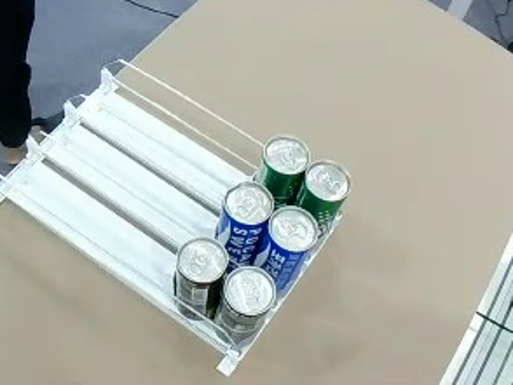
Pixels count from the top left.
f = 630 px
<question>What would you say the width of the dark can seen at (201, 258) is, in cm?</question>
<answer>around 4.5 centimeters</answer>
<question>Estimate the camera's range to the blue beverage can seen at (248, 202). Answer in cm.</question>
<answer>around 63.4 centimeters</answer>
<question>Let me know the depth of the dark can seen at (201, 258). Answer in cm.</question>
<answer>around 62.5 centimeters</answer>
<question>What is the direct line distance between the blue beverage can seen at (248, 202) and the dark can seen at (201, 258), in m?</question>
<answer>around 0.076 meters</answer>
